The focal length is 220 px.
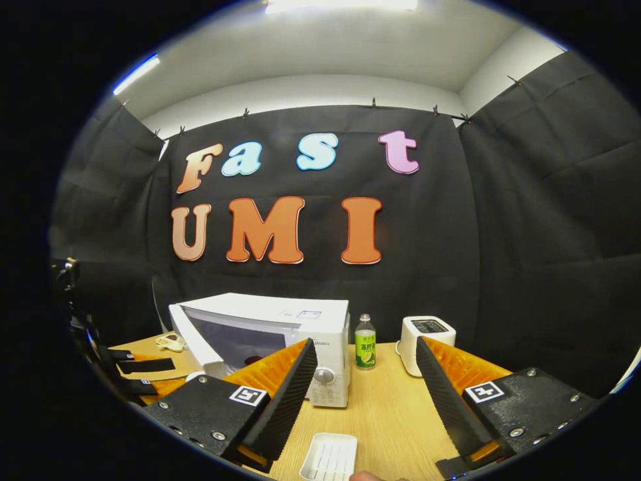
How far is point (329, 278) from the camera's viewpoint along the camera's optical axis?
836mm

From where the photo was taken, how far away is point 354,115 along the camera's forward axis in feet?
3.095

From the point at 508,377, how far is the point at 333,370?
1.138 feet

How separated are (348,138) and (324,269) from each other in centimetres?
70.3

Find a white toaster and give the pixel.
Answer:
(411, 347)

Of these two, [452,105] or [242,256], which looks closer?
[242,256]

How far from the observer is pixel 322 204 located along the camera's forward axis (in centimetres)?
87.4

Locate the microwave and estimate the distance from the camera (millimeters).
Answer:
(281,327), 381 millimeters

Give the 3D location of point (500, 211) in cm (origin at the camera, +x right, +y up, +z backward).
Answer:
(74.8, 15.1, -64.8)

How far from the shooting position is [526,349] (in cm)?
37.9

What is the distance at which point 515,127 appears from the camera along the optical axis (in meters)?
0.481

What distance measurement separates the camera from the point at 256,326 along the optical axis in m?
0.391

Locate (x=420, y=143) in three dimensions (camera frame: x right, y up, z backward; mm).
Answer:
(472, 560, -873)

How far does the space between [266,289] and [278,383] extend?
809mm

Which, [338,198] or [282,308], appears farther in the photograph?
[338,198]

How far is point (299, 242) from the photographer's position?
86.5 centimetres

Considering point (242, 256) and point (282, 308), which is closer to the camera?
point (282, 308)

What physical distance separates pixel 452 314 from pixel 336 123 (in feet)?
3.871

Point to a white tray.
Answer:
(329, 458)

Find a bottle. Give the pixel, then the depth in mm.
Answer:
[364,341], 536 mm

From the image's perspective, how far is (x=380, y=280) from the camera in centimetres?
80.9
